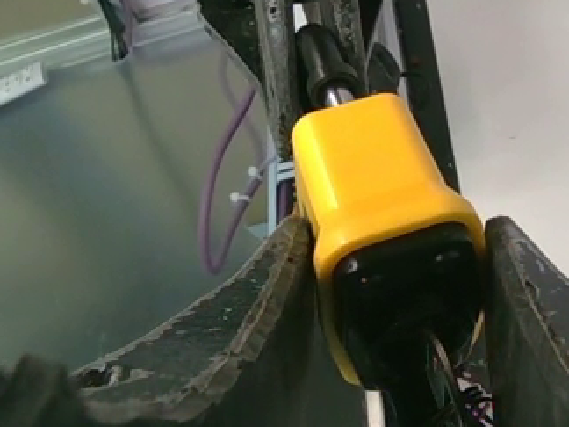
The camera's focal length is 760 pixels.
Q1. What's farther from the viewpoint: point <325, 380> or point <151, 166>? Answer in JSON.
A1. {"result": "point <151, 166>"}

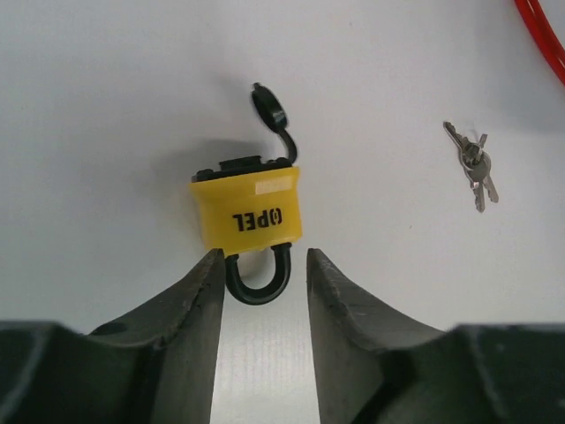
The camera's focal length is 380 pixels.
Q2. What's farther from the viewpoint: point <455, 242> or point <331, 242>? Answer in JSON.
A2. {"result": "point <455, 242>"}

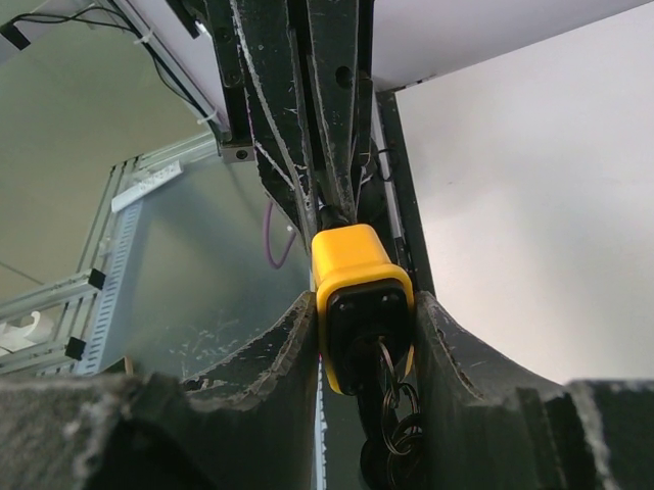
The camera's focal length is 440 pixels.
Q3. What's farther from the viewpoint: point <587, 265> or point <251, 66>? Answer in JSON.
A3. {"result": "point <587, 265>"}

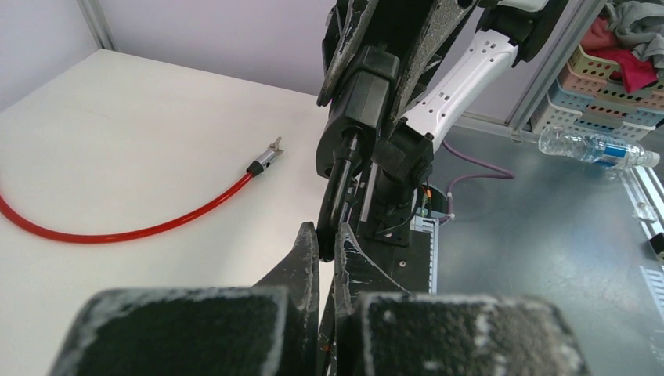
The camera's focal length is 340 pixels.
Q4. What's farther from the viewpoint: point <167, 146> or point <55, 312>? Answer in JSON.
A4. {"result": "point <167, 146>"}

